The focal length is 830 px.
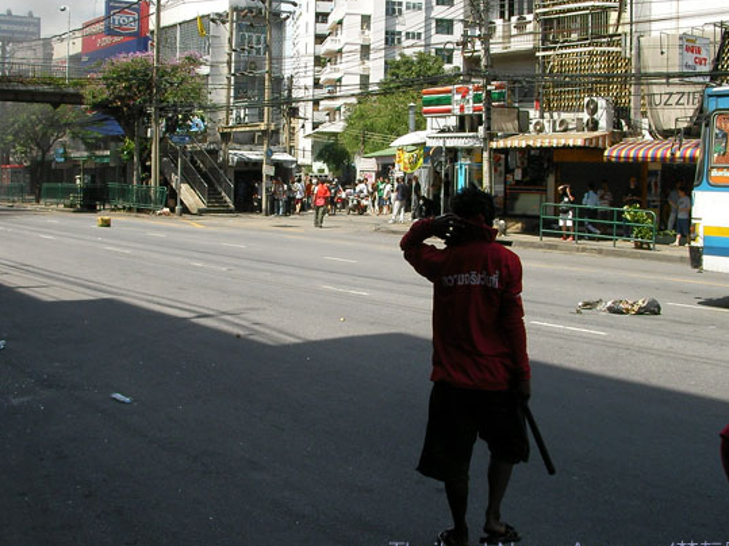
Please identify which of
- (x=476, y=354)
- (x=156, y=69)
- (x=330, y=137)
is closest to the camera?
(x=476, y=354)

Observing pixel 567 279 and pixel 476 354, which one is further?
pixel 567 279

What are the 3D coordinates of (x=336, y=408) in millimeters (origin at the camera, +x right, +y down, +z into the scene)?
(-227, 1081, 6636)

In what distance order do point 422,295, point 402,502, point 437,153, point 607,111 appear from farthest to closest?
point 437,153
point 607,111
point 422,295
point 402,502

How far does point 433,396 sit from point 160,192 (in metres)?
39.8

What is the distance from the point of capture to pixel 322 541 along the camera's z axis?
425 cm

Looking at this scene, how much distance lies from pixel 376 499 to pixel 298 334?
4.97 m

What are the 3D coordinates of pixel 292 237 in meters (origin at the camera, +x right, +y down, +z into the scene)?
(-2.32, -1.16, 26.87)

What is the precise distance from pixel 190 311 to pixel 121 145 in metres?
45.1

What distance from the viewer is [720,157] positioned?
42.8 feet

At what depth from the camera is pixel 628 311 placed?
460 inches

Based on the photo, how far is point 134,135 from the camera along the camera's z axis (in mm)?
45656

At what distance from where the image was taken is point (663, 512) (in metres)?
4.70

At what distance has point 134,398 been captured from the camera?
6.91m

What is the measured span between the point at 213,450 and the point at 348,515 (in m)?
1.42

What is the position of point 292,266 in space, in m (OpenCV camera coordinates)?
(-1.46, -0.12, 16.94)

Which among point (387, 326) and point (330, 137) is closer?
point (387, 326)

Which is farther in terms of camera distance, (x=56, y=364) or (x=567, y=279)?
(x=567, y=279)

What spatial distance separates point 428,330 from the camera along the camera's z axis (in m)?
10.0

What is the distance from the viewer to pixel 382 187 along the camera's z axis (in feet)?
146

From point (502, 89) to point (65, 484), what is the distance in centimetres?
2433

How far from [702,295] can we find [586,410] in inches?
326

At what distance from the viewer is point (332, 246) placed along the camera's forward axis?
22.7 meters
